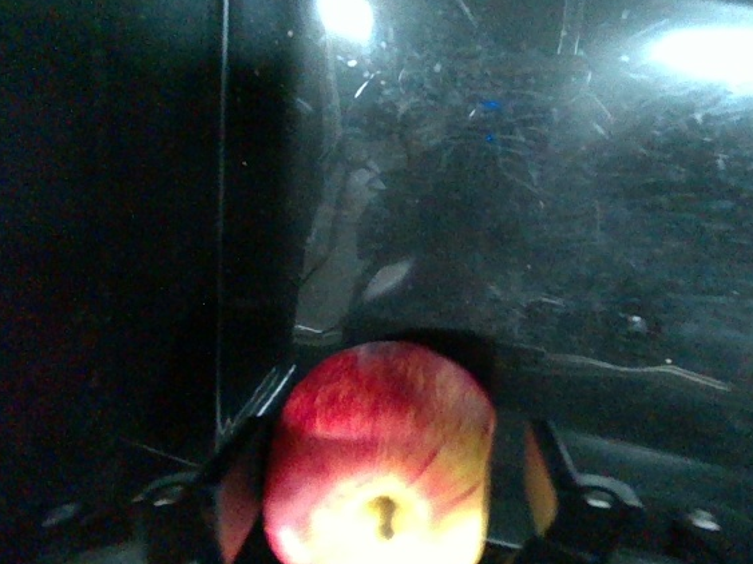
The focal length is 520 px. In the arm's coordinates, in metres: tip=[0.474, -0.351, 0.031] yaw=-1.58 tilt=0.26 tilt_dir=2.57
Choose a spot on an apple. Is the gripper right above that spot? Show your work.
Apple: pixel (380, 460)
Going straight down, the gripper lands at: (398, 454)
Error right in the picture ~ 0.002 m
Error up in the picture ~ 0.019 m
Picture right, in the arm's axes = (cos(yaw), sin(yaw)) = (cos(-1.58), sin(-1.58)) = (-0.009, -1.000)
Picture up, in the arm's axes = (-sin(yaw), cos(yaw)) = (1.000, -0.009)
Move = error right * picture right + error up * picture up = 0.002 * (-0.009, -1.000) + 0.019 * (1.000, -0.009) = (0.019, -0.002) m
Goal = tip + move = (0.474, -0.351) + (0.019, -0.002) = (0.493, -0.353) m
Length of the move = sqrt(0.019**2 + (-0.002)**2) = 0.019 m
Lined up (within 0.02 m)? 0.019 < 0.02, so yes
